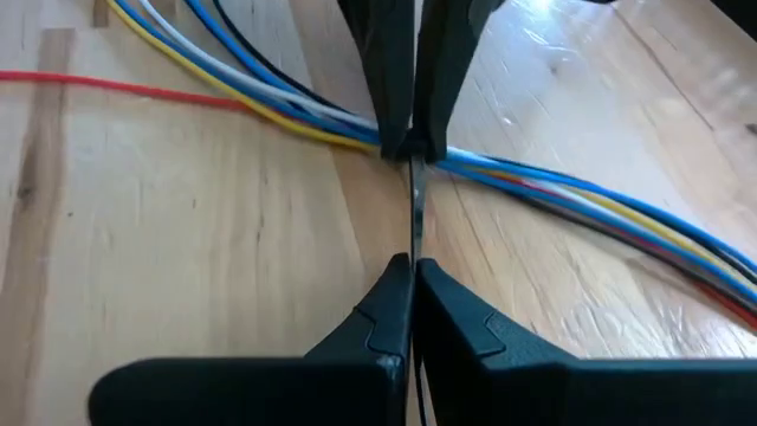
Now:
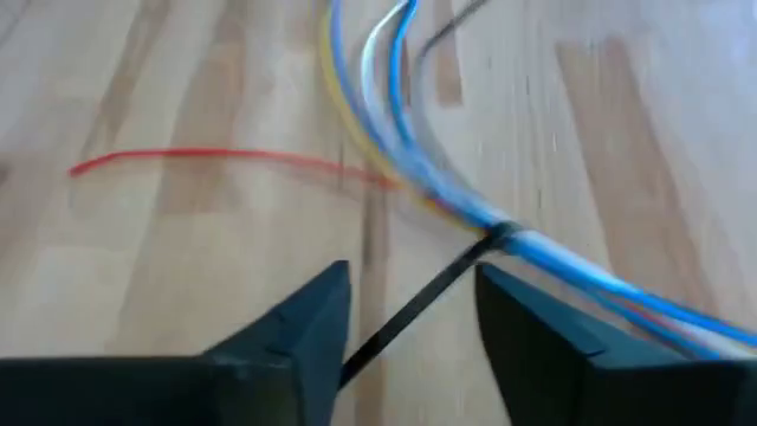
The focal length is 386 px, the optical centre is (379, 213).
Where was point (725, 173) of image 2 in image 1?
hidden
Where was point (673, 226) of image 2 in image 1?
hidden
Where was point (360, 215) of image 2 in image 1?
[28, 134]
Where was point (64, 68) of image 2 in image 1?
out of view
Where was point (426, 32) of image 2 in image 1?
out of view
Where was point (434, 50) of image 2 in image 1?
out of view
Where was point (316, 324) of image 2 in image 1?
on the gripper
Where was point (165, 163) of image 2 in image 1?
out of view
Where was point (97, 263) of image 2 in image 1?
out of view
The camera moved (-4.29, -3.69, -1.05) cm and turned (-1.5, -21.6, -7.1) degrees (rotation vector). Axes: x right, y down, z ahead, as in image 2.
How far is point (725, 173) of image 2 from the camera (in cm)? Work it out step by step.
Same point in image 1: hidden, so can't triangulate
Depth ~ 14.1 cm
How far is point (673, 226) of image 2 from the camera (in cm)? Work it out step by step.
Same point in image 1: hidden, so can't triangulate
Depth ~ 13.5 cm
